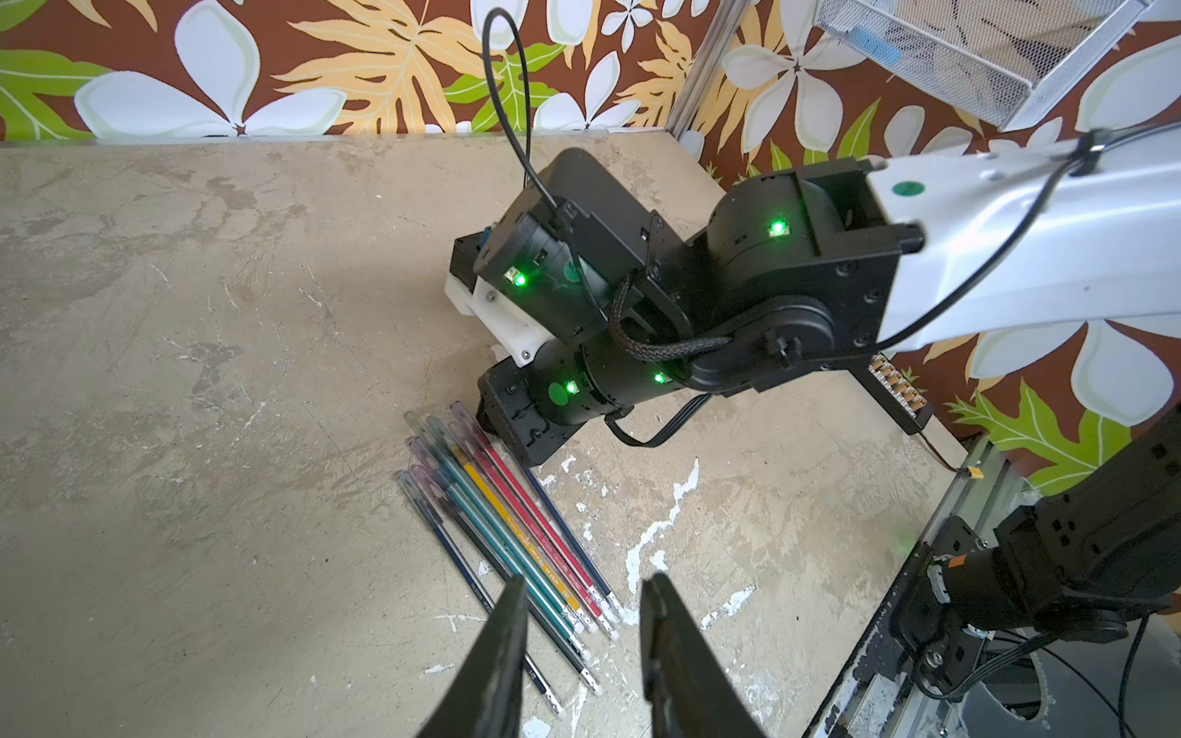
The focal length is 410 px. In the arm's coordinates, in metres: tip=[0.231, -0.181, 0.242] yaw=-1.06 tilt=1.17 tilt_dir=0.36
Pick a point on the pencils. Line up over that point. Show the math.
Pencils: pixel (512, 525)
Going straight down, the gripper lands at: (467, 674)
Gap right in the picture ≈ 0.018 m
Gap up in the picture ≈ 0.088 m
Picture right, in the arm's axes = (cos(yaw), sin(yaw)) = (cos(-1.06), sin(-1.06)) = (0.489, -0.872)
Picture up, in the arm's axes = (-sin(yaw), cos(yaw)) = (0.872, 0.489)
Move = gap right * picture right + gap up * picture up = 0.018 * (0.489, -0.872) + 0.088 * (0.872, 0.489) = (0.086, 0.027) m
New position = tip + move = (0.231, -0.181) + (0.086, 0.027) = (0.317, -0.154) m
Distance to move = sqrt(0.086^2 + 0.027^2) = 0.090 m
Lined up before moving (within 0.02 m)? 0.090 >= 0.02, so no
